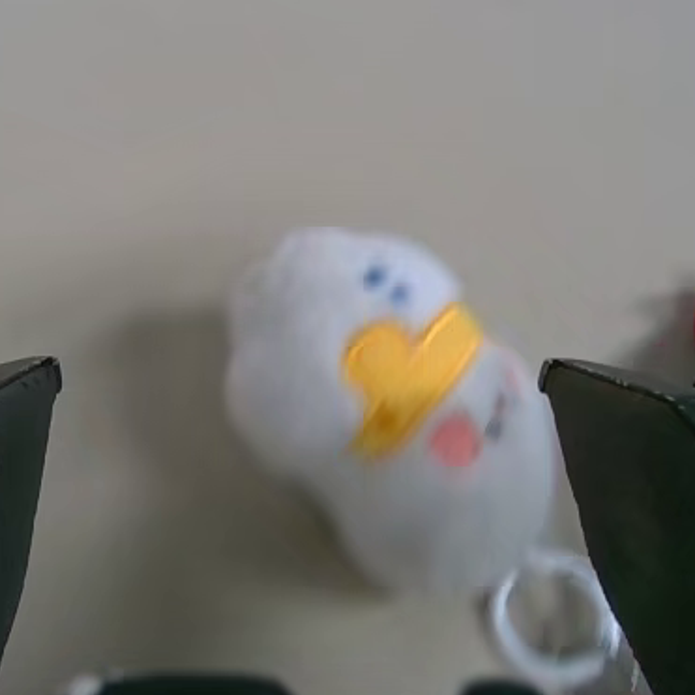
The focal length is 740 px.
Determine the length of the duck. In inches, please.
Answer: 2.8 inches
I'm wondering whether the duck is less wide than 3 inches. Return a boolean.
Answer: true
What is the distance between the camera and the duck in inches?
Answer: 4.8 inches
